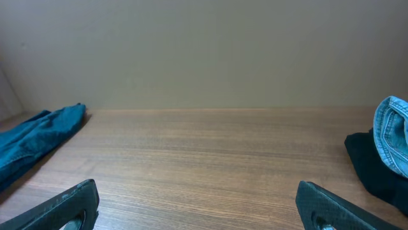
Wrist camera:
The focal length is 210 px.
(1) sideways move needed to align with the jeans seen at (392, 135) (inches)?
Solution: right by 10.5
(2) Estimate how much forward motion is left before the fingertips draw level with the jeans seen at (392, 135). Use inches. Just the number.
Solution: 7.1
